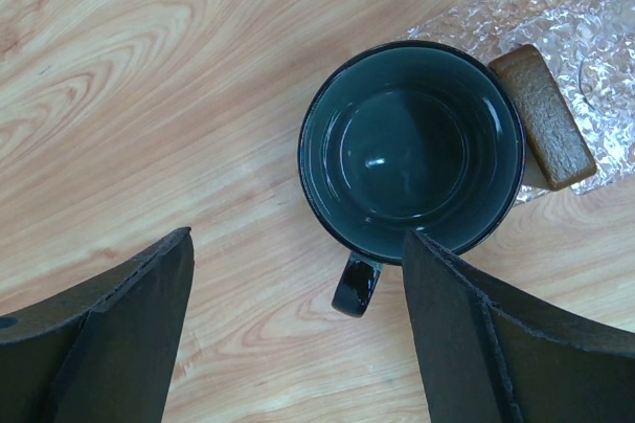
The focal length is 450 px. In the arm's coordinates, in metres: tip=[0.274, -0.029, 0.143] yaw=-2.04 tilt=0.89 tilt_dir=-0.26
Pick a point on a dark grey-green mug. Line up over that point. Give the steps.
Dark grey-green mug: at (411, 135)
Going straight down, the gripper lands at: (319, 225)
Offset right in the picture ≈ 0.037 m
Offset up in the picture ≈ 0.044 m
Picture right, in the arm's axes = (cos(yaw), sin(yaw)) = (cos(-2.04), sin(-2.04)) = (-0.452, -0.892)
Picture up, in the arm's axes = (-sin(yaw), cos(yaw)) = (0.892, -0.452)
Move = offset right × picture right + offset up × picture up = 0.037 × (-0.452, -0.892) + 0.044 × (0.892, -0.452) = (0.023, -0.053) m
Target = tip + move = (0.274, -0.029) + (0.023, -0.053) = (0.297, -0.082) m
Distance to move = √(0.023² + (-0.053)²) = 0.058 m
Lined up to begin with (within 0.02 m)? 0.058 ≥ 0.02, so no
